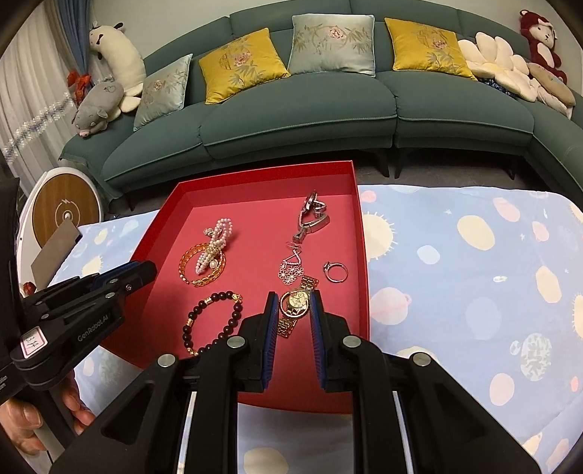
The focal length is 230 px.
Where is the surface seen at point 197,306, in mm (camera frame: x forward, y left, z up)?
(208, 93, -69)

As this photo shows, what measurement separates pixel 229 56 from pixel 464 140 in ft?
3.65

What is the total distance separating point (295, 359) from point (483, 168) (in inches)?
48.08

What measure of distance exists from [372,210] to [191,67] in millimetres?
1377

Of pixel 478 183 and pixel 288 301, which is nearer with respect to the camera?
pixel 288 301

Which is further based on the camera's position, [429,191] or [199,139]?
[199,139]

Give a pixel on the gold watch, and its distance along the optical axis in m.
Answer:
(295, 302), 0.192 m

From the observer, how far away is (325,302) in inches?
7.63

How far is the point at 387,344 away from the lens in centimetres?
15.5

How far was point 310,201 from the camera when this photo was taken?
256mm

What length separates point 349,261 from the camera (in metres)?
0.21

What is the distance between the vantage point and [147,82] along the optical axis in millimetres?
986

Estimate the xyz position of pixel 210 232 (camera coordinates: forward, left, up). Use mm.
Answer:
(278, 101, 5)

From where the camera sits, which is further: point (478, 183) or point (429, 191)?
point (478, 183)

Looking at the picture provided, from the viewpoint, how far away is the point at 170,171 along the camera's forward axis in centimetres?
89.7

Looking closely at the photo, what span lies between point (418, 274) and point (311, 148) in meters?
0.68

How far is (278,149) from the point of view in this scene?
77.8 centimetres

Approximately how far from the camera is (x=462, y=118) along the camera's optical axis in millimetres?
547
